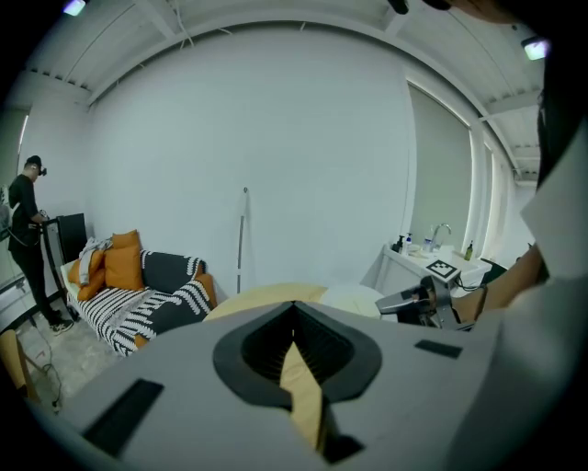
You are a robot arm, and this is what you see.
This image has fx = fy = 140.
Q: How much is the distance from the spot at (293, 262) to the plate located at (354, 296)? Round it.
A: Roughly 69 cm
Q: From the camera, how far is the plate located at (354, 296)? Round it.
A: Roughly 25 cm
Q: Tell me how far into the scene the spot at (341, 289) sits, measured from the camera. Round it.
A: Roughly 28 cm
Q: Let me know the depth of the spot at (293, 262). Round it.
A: Roughly 93 cm
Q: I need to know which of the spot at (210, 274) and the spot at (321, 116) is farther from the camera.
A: The spot at (210, 274)
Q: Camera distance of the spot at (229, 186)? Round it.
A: Roughly 80 cm
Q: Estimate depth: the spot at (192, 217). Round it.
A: Roughly 84 cm
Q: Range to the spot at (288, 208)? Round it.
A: Roughly 84 cm
